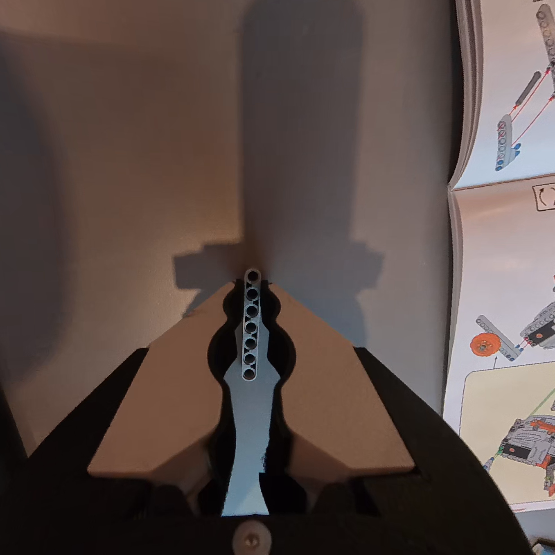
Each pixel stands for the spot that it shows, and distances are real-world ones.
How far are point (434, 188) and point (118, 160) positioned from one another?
138 millimetres

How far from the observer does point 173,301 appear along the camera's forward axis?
0.156 meters

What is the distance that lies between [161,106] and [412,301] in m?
0.141

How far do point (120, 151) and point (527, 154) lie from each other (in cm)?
16.5

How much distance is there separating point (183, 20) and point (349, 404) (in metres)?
0.152

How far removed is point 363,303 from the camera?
16.1cm

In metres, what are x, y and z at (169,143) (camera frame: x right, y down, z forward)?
(-0.046, -0.055, 0.144)

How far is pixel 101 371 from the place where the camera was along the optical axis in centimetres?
15.9

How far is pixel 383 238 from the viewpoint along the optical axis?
0.514ft

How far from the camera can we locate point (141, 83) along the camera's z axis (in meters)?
0.140

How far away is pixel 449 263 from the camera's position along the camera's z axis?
0.527 feet

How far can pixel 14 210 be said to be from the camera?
14.4cm

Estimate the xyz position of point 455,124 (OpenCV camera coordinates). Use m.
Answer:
(0.073, -0.062, 0.150)

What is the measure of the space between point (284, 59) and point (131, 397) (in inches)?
5.41

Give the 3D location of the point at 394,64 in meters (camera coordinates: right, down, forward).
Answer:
(0.046, -0.083, 0.145)

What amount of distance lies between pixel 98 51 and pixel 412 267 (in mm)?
160

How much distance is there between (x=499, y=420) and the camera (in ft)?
0.573

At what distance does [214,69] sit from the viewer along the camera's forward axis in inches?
5.55
